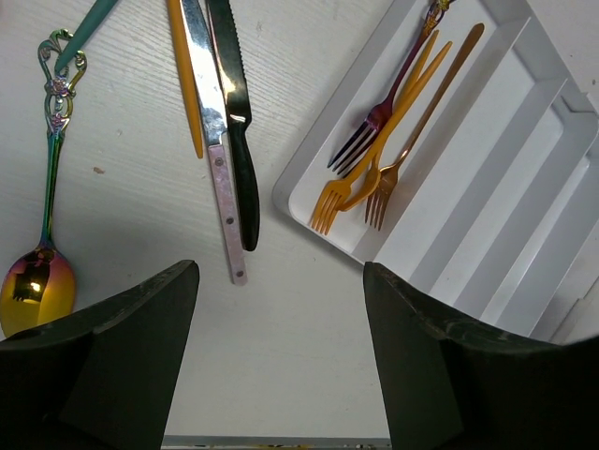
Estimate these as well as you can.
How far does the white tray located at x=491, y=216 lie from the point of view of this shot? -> 0.409 m
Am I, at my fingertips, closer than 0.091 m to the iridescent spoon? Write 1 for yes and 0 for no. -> 0
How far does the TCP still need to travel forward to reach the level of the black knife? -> 0.188 m
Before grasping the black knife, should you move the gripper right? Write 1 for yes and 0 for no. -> 0
